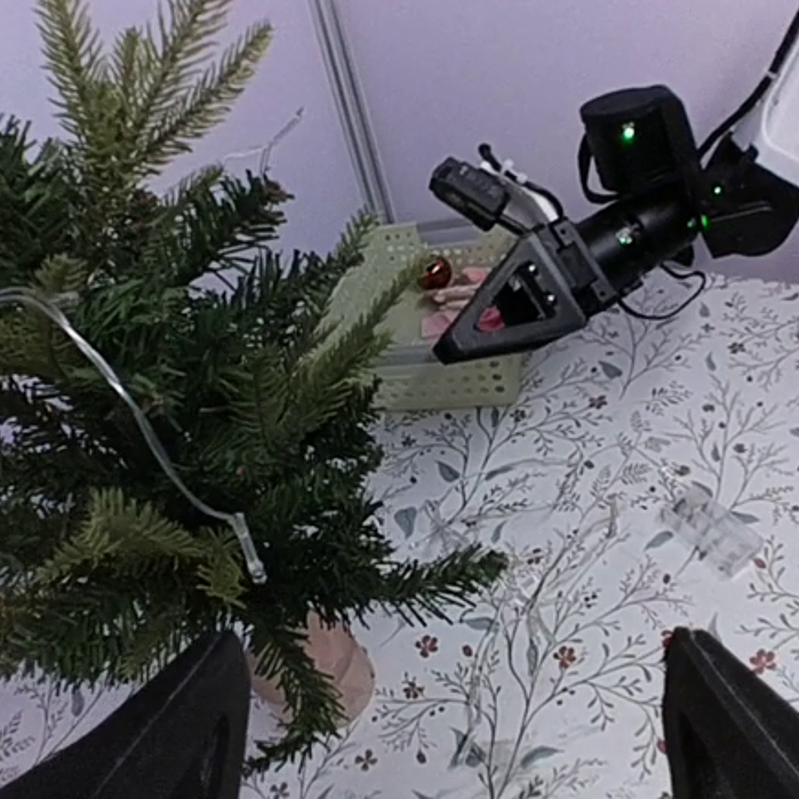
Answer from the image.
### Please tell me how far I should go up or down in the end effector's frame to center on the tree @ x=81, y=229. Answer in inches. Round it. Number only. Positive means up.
2

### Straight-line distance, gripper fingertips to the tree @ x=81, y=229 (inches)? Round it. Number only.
7

